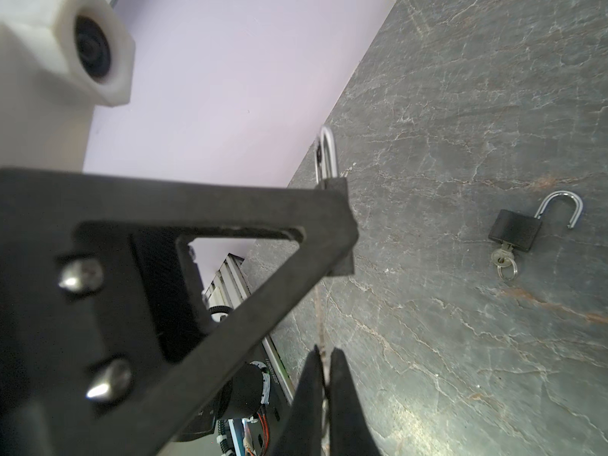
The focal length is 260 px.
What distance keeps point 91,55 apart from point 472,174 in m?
0.317

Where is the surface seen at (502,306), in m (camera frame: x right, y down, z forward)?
(0.174, 0.064, 0.213)

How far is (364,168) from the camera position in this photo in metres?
0.404

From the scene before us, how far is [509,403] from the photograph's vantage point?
0.189 m

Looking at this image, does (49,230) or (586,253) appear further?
(586,253)

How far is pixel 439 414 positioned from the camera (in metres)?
0.221

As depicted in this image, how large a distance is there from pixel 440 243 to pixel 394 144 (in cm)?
16.9

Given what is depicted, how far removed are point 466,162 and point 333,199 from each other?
0.283 m

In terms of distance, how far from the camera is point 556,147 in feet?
0.723

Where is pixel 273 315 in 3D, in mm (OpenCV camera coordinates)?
(-7, 21, 66)

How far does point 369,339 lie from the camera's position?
0.296 metres

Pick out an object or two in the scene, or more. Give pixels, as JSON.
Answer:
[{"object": "shackle", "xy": [326, 156]}, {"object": "thin key", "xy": [322, 315]}]

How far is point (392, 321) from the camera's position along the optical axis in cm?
28.3

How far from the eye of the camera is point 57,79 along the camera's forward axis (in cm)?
8.8

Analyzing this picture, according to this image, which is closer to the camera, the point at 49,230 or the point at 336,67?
the point at 49,230

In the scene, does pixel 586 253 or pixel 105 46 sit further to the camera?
pixel 586 253

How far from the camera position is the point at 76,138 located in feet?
0.351

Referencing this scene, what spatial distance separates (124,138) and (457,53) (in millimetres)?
558
